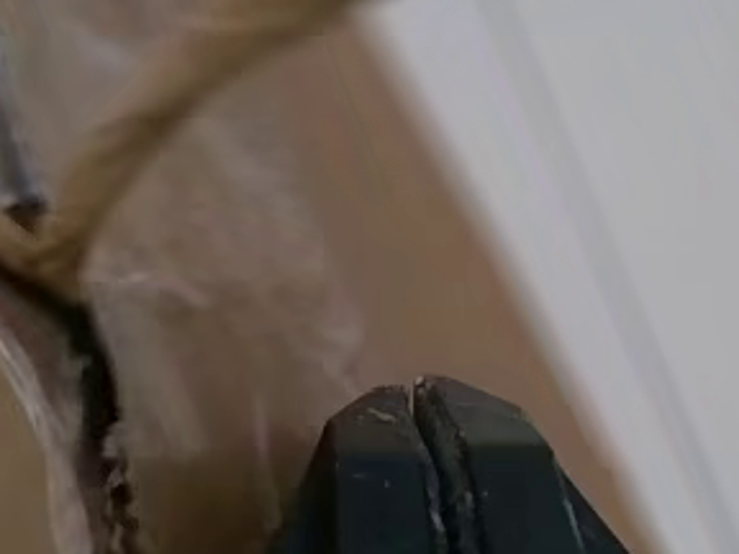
I want to know how far the spot at pixel (673, 275) is from the camera. Report lengths in m. Tell me briefly. The spot at pixel (673, 275) sits about 0.260 metres away.
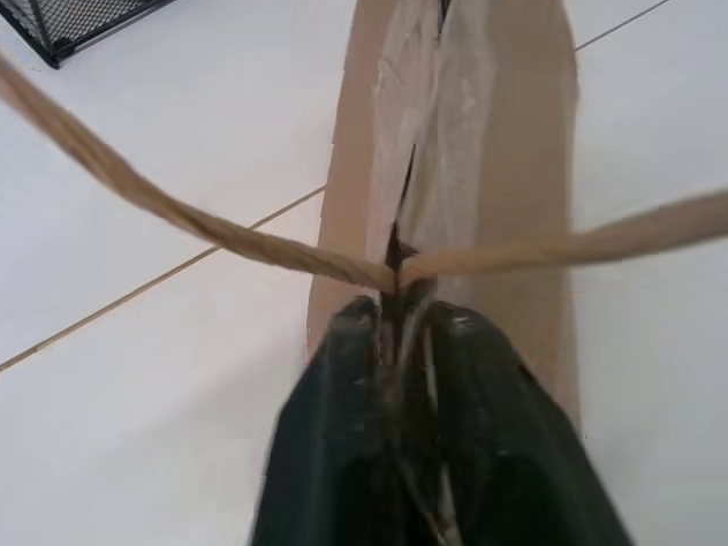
I want to know how far the spot at pixel (692, 265) is from the camera. Report lengths in m. Tell me briefly. The spot at pixel (692, 265) sits about 0.181 metres away.
